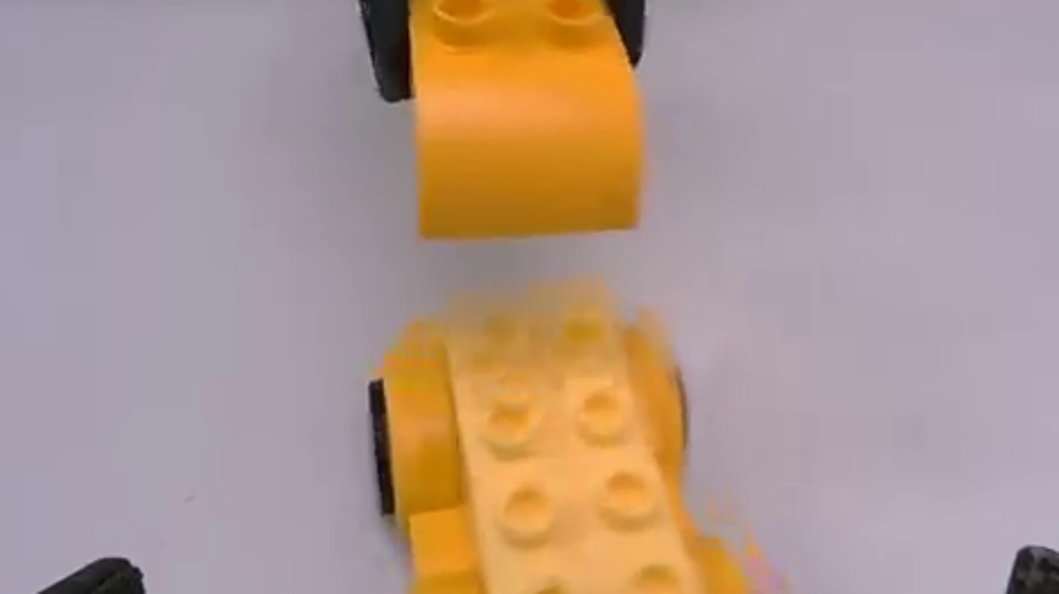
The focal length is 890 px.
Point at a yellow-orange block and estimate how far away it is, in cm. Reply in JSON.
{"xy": [531, 143], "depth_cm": 12.1}
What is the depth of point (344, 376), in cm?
19.8
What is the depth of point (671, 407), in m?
0.166
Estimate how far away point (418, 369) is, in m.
0.161
